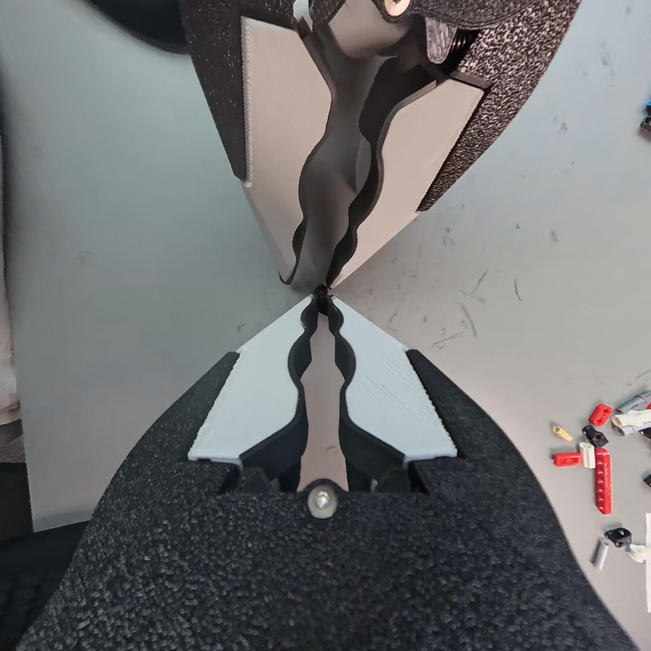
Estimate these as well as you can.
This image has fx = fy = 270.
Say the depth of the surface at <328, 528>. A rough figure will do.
2 inches.
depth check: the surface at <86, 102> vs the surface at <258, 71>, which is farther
The surface at <86, 102>.
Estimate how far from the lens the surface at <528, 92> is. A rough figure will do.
3 inches.
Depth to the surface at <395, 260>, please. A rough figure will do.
6 inches.
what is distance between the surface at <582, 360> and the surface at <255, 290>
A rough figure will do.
8 inches.
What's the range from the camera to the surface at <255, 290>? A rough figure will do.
6 inches.
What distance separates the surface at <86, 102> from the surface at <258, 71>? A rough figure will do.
5 inches.
